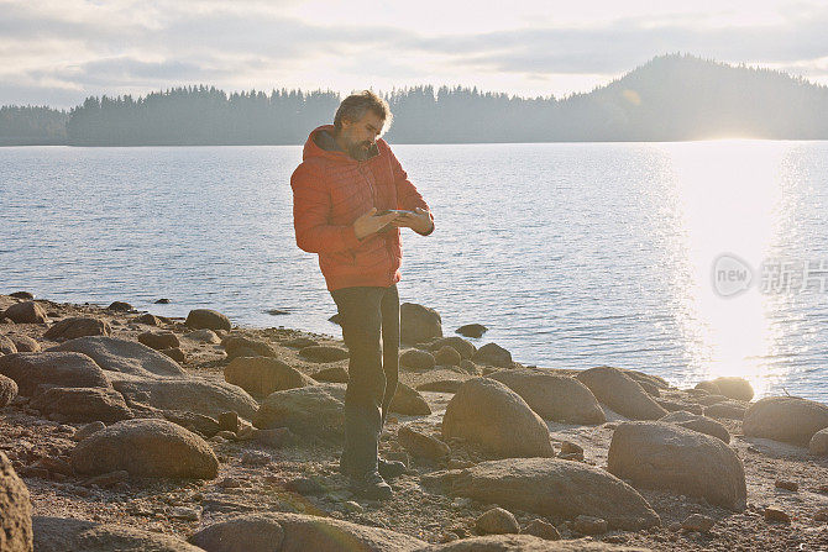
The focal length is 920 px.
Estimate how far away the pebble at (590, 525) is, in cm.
648.4
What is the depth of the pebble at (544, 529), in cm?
624.2
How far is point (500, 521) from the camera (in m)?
6.152
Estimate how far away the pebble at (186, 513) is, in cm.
576.6
